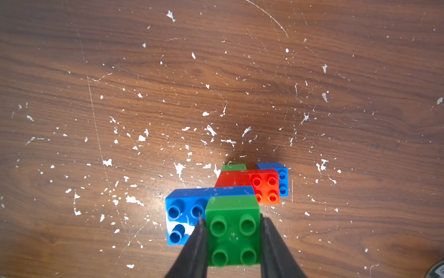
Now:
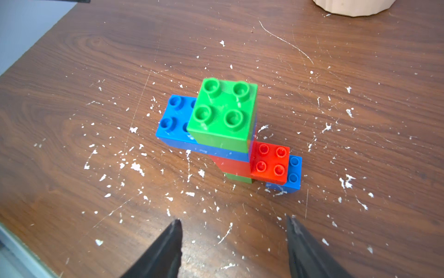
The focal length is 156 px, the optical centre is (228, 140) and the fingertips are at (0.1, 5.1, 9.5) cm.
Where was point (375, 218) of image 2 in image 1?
[341, 188]
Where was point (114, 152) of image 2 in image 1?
[99, 191]
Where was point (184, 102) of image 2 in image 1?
[184, 210]
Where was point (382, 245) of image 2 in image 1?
[344, 204]
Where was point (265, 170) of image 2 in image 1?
[261, 199]
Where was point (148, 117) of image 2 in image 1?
[118, 144]
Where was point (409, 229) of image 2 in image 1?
[362, 188]
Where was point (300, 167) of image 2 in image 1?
[287, 176]
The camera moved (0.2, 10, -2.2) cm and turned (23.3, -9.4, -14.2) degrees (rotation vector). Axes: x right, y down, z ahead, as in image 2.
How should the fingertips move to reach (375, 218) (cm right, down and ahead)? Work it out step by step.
Match in image 1: (341, 188)
Lens distortion: small
Without the rotation = (341, 188) rotated by (-23.3, 9.4, 14.2) degrees = (402, 342)
Disparity in y = 342 - 218 = 124 px
Pixels from centre = 342 - 140 = 202 px
Depth = (focal length × move down - pixels from centre × move ahead) / disparity = (156 × 10 - 202 × (-2.2)) / 124 = (1560 - (-444.4)) / 124 = 2004.4 / 124 = 16.2 cm
Right of the camera ≈ 15.2 cm
Down from the camera ≈ 7.6 cm
From the fingertips = (right, down, depth) - fingertips = (15.2, 7.6, 16.2) - (0.1, 5.1, 9.5) = (15.1, 2.5, 6.7) cm
Between the fingers? no
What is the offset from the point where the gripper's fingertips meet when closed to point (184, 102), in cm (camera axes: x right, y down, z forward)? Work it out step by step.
Match in image 1: (184, 210)
Lens distortion: small
Without the rotation = (184, 210) rotated by (-23.3, 9.4, 14.2) degrees = (173, 287)
Disparity in y = 287 - 102 = 185 px
Pixels from centre = 287 - 140 = 147 px
Depth = (focal length × move down - pixels from centre × move ahead) / disparity = (156 × 10 - 147 × (-2.2)) / 185 = (1560 - (-323.4)) / 185 = 1883.4 / 185 = 10.2 cm
Right of the camera ≈ -2.9 cm
Down from the camera ≈ -2.3 cm
From the fingertips = (right, down, depth) - fingertips = (-2.9, -2.3, 10.2) - (0.1, 5.1, 9.5) = (-3.0, -7.4, 0.7) cm
Between the fingers? no
